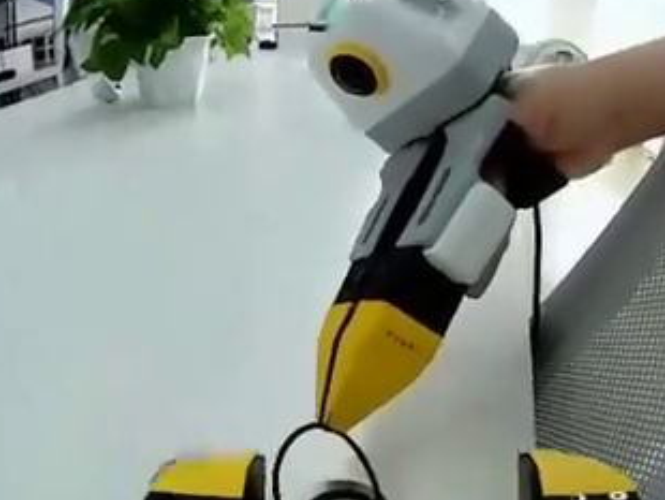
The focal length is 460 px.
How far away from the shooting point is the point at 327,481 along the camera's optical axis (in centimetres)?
18.0

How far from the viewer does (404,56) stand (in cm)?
16.3

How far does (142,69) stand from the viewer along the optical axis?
737 millimetres

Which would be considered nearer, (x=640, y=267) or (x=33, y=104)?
(x=640, y=267)

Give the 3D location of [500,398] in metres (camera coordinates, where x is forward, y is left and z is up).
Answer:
(0.220, -0.088, -0.080)

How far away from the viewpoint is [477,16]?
157mm

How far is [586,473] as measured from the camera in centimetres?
8.5

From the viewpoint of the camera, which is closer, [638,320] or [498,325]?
[638,320]

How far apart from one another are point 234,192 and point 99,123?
0.43 m

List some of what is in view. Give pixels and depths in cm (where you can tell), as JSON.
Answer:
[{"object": "potted plant", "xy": [161, 18], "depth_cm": 66.4}, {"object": "thin black rubber ring", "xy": [282, 475]}]

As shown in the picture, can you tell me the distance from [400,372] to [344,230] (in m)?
0.24

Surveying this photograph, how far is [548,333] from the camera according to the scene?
258 mm

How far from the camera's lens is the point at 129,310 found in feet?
0.91

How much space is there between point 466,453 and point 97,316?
9.33 inches

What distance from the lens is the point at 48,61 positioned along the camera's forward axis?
220.4cm

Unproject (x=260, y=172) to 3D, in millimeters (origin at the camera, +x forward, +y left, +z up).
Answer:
(492, 81, 84)

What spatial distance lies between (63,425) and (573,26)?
6.04m

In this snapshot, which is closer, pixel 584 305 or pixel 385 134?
pixel 385 134
